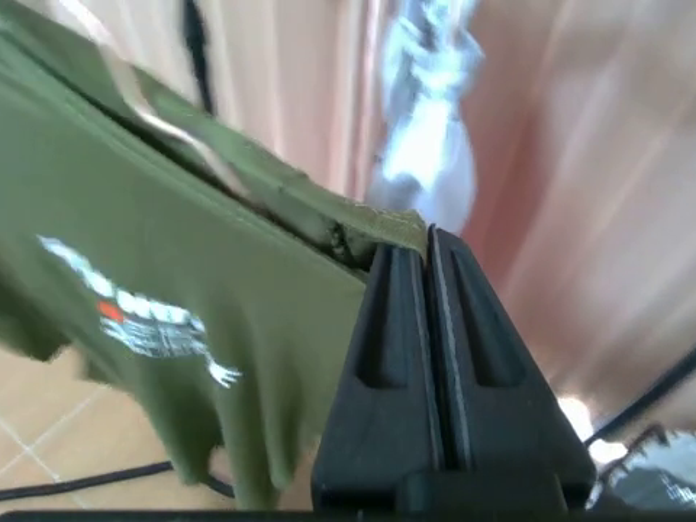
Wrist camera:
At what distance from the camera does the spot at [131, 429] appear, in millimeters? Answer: 1083mm.
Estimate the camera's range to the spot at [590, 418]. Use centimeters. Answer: 109cm.
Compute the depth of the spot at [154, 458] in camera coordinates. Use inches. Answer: 41in.
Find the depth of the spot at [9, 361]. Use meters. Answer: 1.18m.
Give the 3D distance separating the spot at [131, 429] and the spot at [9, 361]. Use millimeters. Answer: 364mm.
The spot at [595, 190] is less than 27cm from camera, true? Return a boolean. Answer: False
